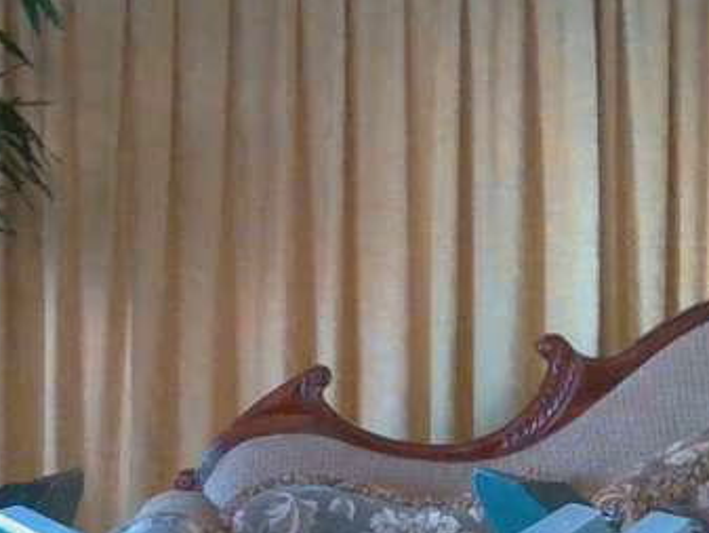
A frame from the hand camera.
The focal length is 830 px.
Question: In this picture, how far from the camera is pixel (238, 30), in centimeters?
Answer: 256.2 centimeters.

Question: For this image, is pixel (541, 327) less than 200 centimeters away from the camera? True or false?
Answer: False.

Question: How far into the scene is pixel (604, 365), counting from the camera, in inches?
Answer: 80.3 inches.

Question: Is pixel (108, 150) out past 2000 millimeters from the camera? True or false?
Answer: True.

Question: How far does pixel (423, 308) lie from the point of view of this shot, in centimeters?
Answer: 254.3 centimeters.

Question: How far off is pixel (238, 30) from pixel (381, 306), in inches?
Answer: 37.7 inches.

